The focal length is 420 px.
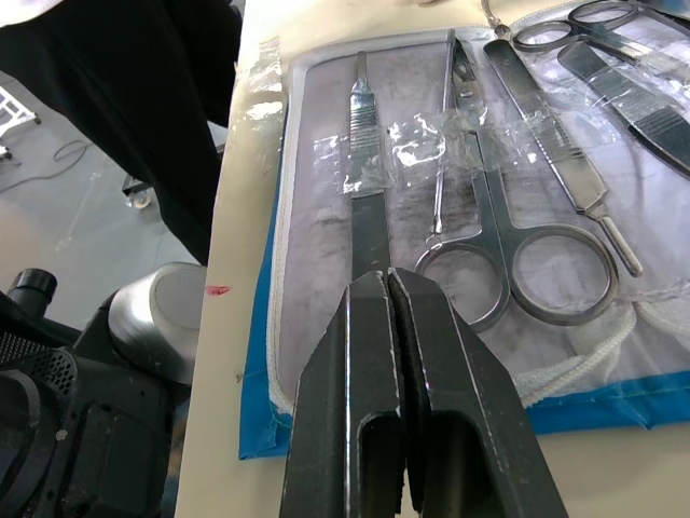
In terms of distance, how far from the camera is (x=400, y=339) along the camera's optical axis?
7.1cm

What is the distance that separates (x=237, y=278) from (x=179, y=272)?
0.205 meters

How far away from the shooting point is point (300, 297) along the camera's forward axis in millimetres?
115

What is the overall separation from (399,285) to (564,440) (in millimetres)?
47

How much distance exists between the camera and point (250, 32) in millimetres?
308

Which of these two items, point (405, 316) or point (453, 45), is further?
point (453, 45)

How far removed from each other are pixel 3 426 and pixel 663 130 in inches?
10.44

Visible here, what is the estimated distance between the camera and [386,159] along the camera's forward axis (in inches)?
5.57

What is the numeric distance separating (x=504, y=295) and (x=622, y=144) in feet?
0.209

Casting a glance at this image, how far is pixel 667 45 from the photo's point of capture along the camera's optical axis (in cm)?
14.7

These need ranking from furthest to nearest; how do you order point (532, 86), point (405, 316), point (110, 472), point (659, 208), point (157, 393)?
point (157, 393) → point (110, 472) → point (532, 86) → point (659, 208) → point (405, 316)

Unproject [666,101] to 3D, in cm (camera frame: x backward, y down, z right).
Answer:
(-12.9, -4.7, 9.7)

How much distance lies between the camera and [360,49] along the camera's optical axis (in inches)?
7.46

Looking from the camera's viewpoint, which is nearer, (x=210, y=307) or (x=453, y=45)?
(x=210, y=307)

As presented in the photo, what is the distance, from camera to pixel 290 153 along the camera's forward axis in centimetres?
15.4

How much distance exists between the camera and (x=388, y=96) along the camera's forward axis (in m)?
0.165

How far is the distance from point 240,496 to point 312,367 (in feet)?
0.177

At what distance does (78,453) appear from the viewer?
7.56 inches

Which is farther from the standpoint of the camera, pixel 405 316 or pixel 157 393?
pixel 157 393

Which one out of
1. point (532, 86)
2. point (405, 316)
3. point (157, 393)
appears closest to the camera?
point (405, 316)

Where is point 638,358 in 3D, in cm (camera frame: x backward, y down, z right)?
(-8.7, 2.1, 6.0)

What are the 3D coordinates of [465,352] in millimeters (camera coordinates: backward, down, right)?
(-67, 15, 18)

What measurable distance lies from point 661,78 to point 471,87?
6.0 cm
